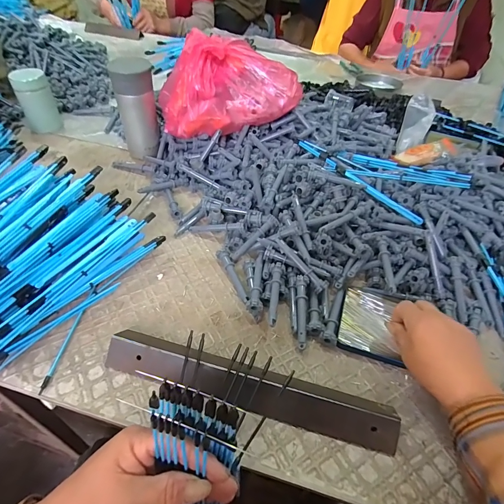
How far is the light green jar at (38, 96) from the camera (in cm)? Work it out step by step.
Endpoints: (23, 68), (51, 132)
Real span ≈ 14.9 cm
Span in the image = √((51 - 23)² + (132 - 68)²) = 70 px
Focal length ≈ 330 px
Distance = focal length × real span / span in the image = 330 × 14.9 / 70 = 70.2 cm
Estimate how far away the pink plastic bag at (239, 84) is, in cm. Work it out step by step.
Endpoints: (159, 92), (302, 92)
Real span ≈ 26.3 cm
Span in the image = 302 - 159 = 143 px
Distance = focal length × real span / span in the image = 330 × 26.3 / 143 = 60.7 cm
